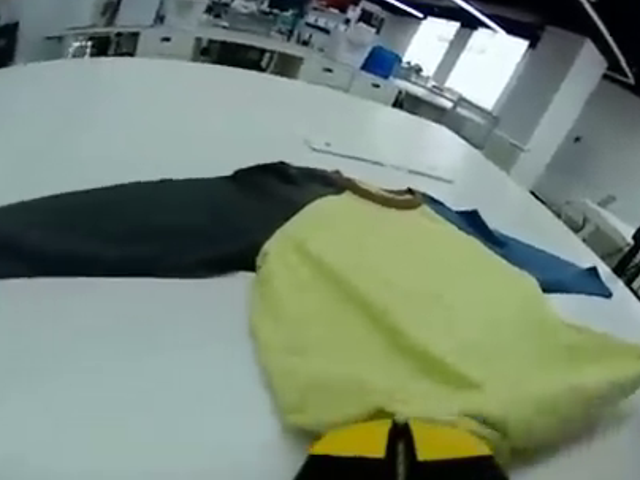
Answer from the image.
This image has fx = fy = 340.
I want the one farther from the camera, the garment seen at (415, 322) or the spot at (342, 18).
spot at (342, 18)
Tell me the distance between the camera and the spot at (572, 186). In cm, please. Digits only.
404.2
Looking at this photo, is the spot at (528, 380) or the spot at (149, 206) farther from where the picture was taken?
spot at (149, 206)
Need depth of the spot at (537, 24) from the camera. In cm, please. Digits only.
359.8
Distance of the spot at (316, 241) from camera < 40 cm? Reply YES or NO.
YES
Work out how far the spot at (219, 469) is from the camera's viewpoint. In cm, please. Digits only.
12.6
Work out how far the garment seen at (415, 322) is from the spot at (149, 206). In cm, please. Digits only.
24.3
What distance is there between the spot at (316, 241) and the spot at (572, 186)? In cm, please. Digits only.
543.7
